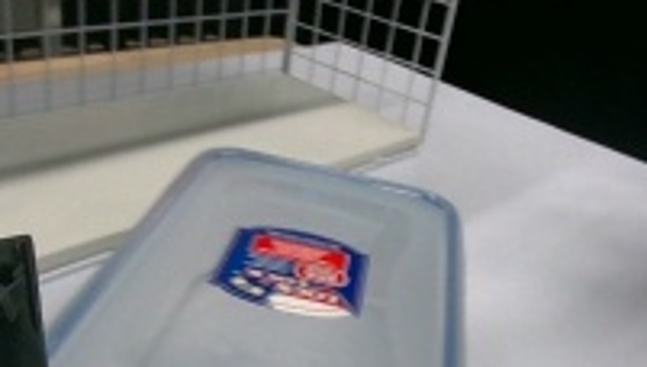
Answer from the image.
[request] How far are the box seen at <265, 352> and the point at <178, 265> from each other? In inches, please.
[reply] 2.0 inches.
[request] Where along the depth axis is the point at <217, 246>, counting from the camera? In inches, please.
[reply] 10.1 inches.
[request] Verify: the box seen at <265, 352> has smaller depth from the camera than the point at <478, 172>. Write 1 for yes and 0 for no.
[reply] 1
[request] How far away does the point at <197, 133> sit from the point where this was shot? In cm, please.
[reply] 48.6 centimeters.
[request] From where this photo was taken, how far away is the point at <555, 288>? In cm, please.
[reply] 40.8 centimeters.
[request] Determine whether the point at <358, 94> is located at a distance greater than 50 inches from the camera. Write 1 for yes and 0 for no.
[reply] 0
